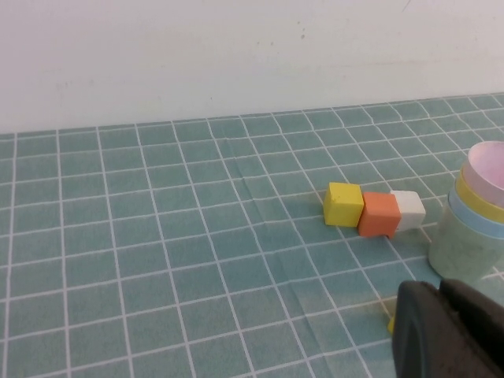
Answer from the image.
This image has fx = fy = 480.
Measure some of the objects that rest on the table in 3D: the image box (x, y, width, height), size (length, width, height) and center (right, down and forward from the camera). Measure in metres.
- orange block: [358, 193, 44, 46]; [0.039, 0.035, 0.040]; [0.136, 0.034, 0.529] m
- yellow block: [324, 183, 40, 44]; [0.039, 0.031, 0.039]; [0.099, 0.021, 0.537] m

